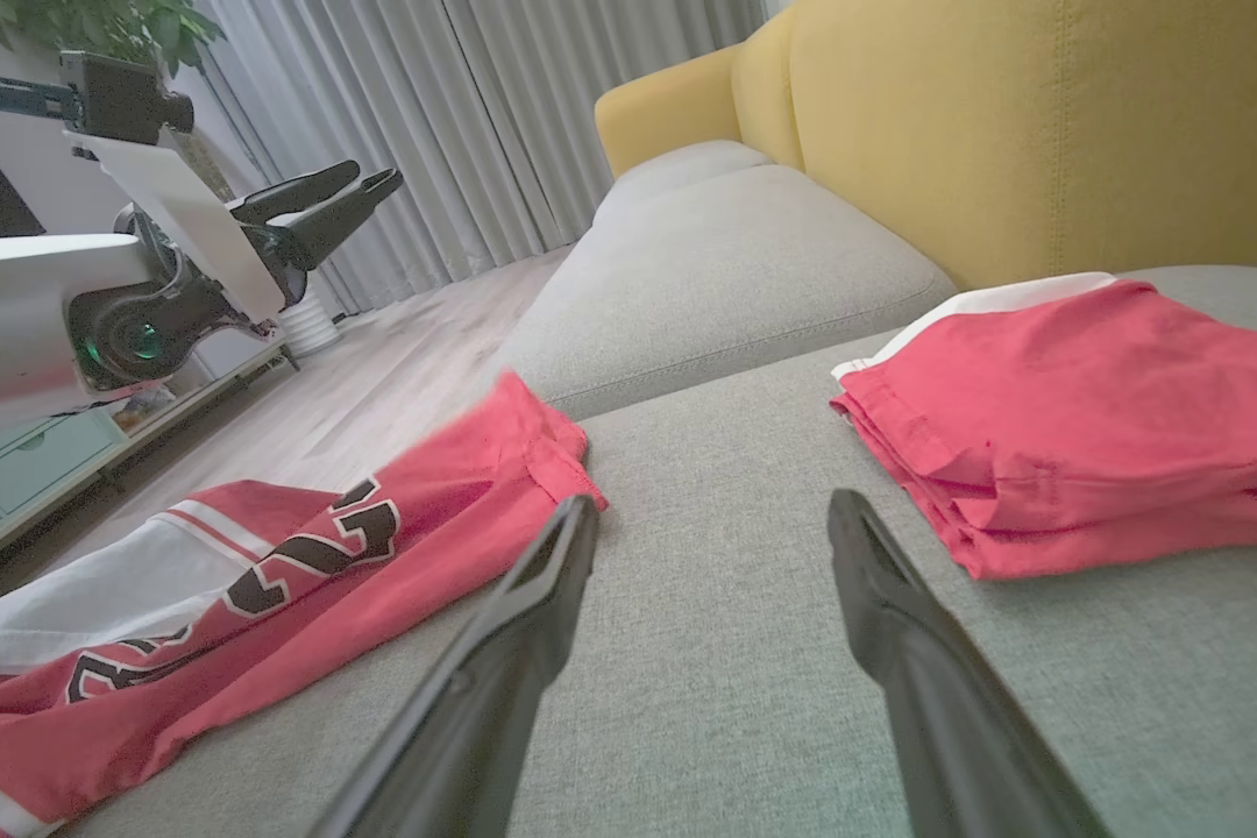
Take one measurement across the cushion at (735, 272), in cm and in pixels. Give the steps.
Real size: about 48.1 cm
Edges: (508, 338), (884, 229)
Size in pixels = sqrt((884 - 508)^2 + (338 - 229)^2) = 391 px
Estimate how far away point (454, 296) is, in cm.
309.2
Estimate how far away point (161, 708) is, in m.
0.226
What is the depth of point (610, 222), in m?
1.240
